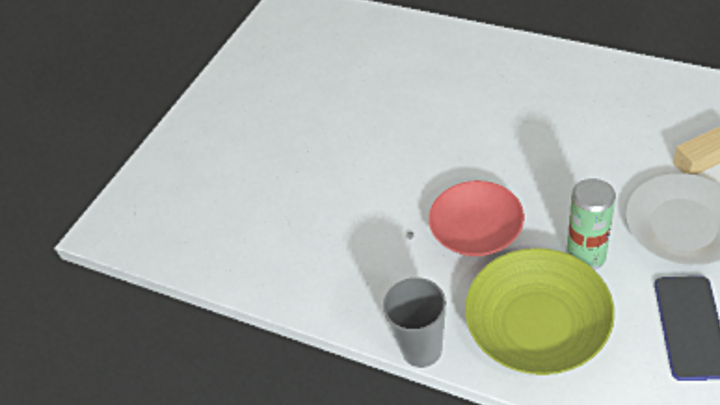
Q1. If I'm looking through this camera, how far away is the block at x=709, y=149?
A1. 1123 mm

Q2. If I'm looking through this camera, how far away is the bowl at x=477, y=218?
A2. 1145 mm

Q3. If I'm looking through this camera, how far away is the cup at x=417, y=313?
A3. 1015 mm

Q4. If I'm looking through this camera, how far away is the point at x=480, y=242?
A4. 1118 mm

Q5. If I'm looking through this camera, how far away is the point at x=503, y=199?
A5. 1142 mm

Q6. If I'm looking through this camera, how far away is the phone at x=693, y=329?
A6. 981 mm

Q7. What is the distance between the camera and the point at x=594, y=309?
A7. 1010 mm

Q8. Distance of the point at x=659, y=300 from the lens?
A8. 1014 mm

